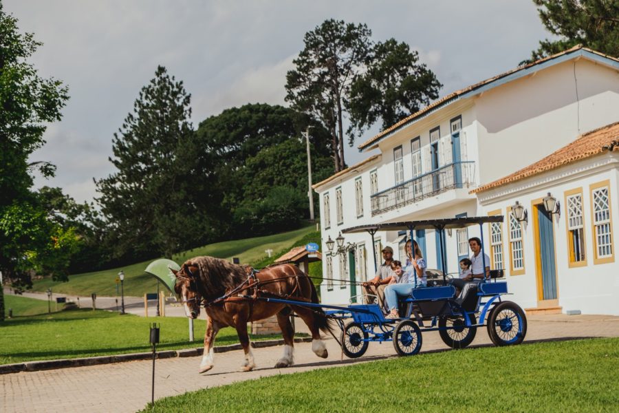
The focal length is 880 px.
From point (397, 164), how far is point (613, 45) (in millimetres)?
10514

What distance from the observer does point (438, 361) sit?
12648mm

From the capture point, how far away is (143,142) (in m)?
72.6

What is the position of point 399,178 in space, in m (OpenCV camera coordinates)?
(3.85, -1.19, 37.59)

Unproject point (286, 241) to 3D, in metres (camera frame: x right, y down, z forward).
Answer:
(-1.89, 2.85, 72.38)

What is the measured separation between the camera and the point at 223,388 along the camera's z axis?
11367 mm

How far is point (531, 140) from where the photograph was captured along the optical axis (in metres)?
29.8

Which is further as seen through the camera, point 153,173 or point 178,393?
point 153,173

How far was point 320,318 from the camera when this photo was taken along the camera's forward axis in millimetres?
15297

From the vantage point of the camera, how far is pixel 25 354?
21.2 m

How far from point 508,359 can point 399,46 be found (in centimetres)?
5738

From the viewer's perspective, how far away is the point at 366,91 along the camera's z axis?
214 ft

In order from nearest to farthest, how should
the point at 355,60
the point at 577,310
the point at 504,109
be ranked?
the point at 577,310, the point at 504,109, the point at 355,60

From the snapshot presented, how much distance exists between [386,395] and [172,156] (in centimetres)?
6530

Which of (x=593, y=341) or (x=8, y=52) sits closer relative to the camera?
(x=593, y=341)

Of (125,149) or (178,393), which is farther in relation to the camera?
(125,149)

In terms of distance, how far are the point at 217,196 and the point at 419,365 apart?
63.9 meters

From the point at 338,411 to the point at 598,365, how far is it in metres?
3.93

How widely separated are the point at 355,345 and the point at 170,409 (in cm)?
591

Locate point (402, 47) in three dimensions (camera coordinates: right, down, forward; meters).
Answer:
(7.07, -12.16, 67.44)

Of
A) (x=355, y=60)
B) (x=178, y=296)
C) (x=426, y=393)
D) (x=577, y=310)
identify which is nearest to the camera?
(x=426, y=393)

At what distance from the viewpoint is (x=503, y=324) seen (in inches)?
583

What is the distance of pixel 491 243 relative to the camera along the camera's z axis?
93.6 ft
